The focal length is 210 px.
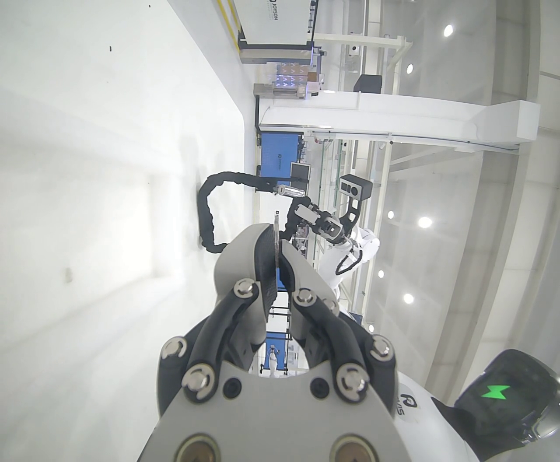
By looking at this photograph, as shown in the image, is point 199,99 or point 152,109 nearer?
point 152,109

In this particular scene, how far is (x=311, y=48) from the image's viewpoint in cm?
288.5

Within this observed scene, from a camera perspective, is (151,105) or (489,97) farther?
(489,97)

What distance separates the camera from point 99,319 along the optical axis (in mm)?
189

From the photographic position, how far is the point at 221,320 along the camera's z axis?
0.260 feet

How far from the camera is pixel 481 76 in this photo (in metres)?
3.387

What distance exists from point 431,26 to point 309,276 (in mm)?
6661

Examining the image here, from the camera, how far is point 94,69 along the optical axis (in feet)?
0.558

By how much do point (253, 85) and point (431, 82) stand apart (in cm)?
365.1

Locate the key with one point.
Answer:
(276,225)

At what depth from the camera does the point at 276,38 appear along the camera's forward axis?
9.038ft

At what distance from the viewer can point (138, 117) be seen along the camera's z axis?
0.234 metres

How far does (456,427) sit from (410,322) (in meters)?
5.393

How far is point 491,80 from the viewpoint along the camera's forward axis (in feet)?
10.740

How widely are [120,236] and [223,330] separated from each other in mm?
189

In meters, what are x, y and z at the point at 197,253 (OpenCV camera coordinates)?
(-0.164, 0.028, 0.437)

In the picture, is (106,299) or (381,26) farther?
(381,26)

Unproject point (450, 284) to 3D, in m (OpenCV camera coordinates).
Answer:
(3.459, 0.868, 3.996)
